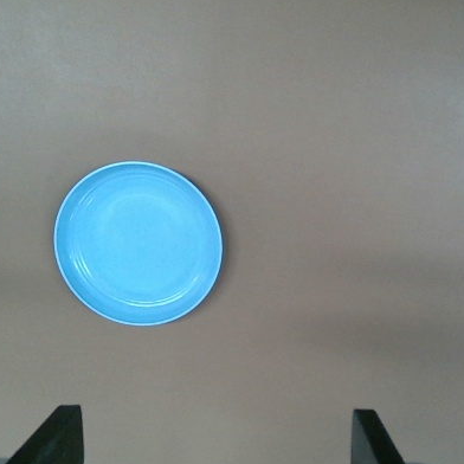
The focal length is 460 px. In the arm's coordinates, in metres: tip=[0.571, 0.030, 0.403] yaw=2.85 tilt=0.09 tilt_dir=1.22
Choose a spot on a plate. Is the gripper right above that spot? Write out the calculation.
Plate: at (136, 231)
Where the gripper would land: (240, 232)
Offset right in the image ≈ -0.124 m
Offset up in the image ≈ 0.003 m
Image right, in the arm's axes = (cos(yaw), sin(yaw)) = (cos(2.85), sin(2.85)) = (-0.958, 0.287)
Image up, in the arm's axes = (-sin(yaw), cos(yaw)) = (-0.287, -0.958)
Move = offset right × image right + offset up × image up = -0.124 × (-0.958, 0.287) + 0.003 × (-0.287, -0.958) = (0.118, -0.038) m
Target = tip + move = (0.571, 0.030) + (0.118, -0.038) = (0.689, -0.008) m
Distance to move = √(0.118² + (-0.038)²) = 0.124 m
Lined up (within 0.02 m)? 0.124 ≥ 0.02, so no
